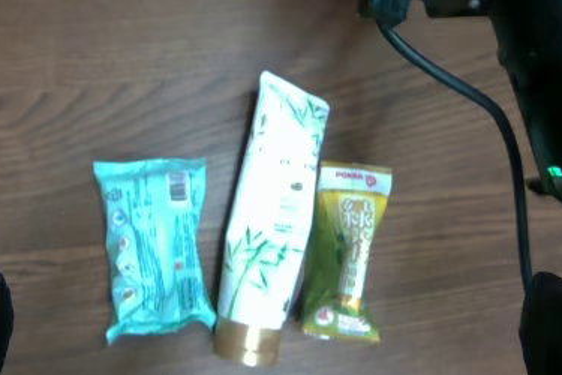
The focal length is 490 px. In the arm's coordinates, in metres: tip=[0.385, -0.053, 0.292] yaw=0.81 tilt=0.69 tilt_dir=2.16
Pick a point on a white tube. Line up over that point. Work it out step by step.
White tube: at (272, 215)
Going straight down, the gripper lands at: (190, 249)
Error right in the image ~ 0.060 m
Error up in the image ~ 0.025 m
Image right, in the arm's axes = (cos(yaw), sin(yaw)) = (cos(0.81), sin(0.81)) = (0.689, 0.724)
Image up, in the arm's axes = (-sin(yaw), cos(yaw)) = (-0.724, 0.689)
Move = error right * image right + error up * image up = 0.060 * (0.689, 0.724) + 0.025 * (-0.724, 0.689) = (0.023, 0.061) m
Goal = tip + move = (0.385, -0.053) + (0.023, 0.061) = (0.408, 0.008) m
Distance to move = sqrt(0.023**2 + 0.061**2) = 0.065 m
Lined up to begin with (within 0.02 m)? 0.065 >= 0.02, so no
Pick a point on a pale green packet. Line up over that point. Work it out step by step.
Pale green packet: at (152, 188)
Going straight down, the gripper lands at: (190, 249)
Error right in the image ~ -0.029 m
Error up in the image ~ 0.044 m
Image right, in the arm's axes = (cos(yaw), sin(yaw)) = (cos(0.81), sin(0.81)) = (0.689, 0.724)
Image up, in the arm's axes = (-sin(yaw), cos(yaw)) = (-0.724, 0.689)
Move = error right * image right + error up * image up = -0.029 * (0.689, 0.724) + 0.044 * (-0.724, 0.689) = (-0.052, 0.009) m
Goal = tip + move = (0.385, -0.053) + (-0.052, 0.009) = (0.333, -0.044) m
Distance to move = sqrt((-0.052)**2 + 0.009**2) = 0.053 m
Lined up to begin with (within 0.02 m)? 0.053 >= 0.02, so no
